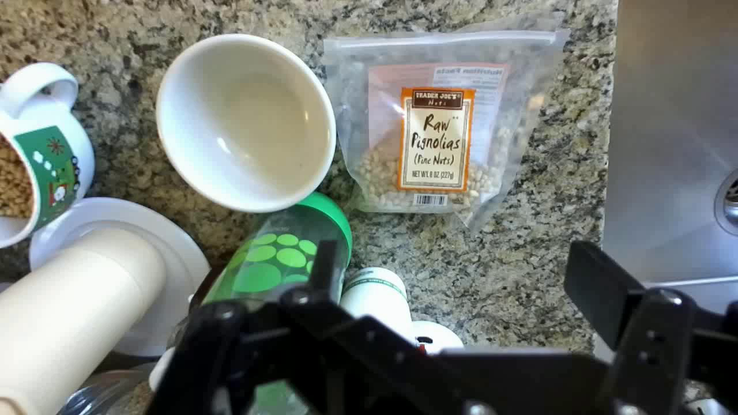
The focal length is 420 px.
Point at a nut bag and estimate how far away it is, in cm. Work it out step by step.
Position in the image: (435, 138)
Edges: (444, 33), (466, 225)
Size in pixels = √((466 - 444)² + (225 - 33)²) = 193 px
True size ≈ 16.1 cm
Depth = focal length × true size / size in pixels = 420 × 16.1 / 193 = 35.0 cm
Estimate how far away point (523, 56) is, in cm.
32.4
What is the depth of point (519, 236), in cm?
40.4
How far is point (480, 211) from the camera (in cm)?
39.2
